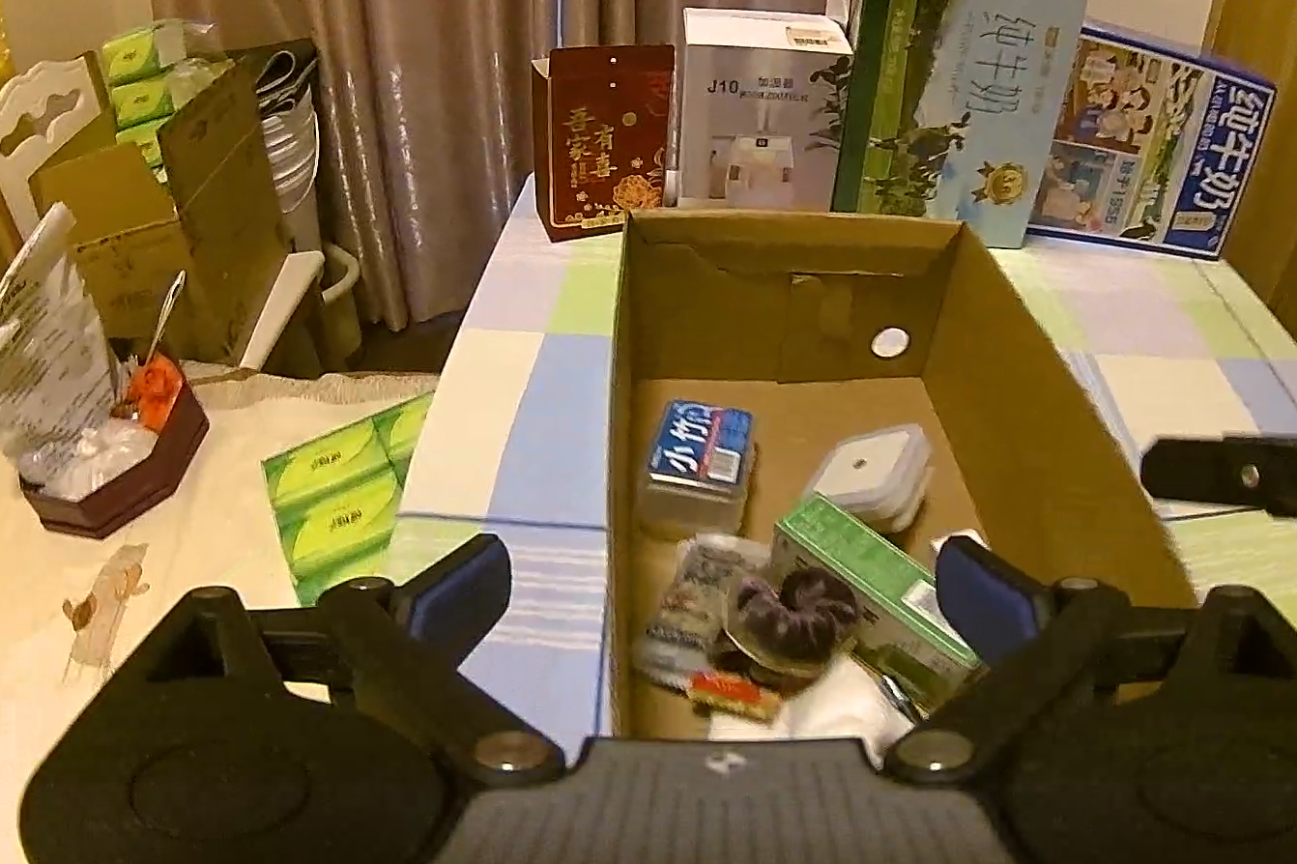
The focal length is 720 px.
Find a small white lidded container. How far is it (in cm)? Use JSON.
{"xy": [868, 471], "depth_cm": 37.6}
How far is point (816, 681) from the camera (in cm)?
28.5
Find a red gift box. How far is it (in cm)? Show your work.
Pixel: (607, 141)
Opposite edges: (533, 143), (670, 143)
Span in pixels = 670 - 533 = 137 px
True span ≈ 11.7 cm
Distance from the camera = focal length × true span / span in pixels = 720 × 11.7 / 137 = 61.5 cm
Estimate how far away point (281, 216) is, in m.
1.177
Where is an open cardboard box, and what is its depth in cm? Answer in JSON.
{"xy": [1033, 414], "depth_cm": 35.2}
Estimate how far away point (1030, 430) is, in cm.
35.4
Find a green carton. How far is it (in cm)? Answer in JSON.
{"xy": [868, 578], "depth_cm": 31.0}
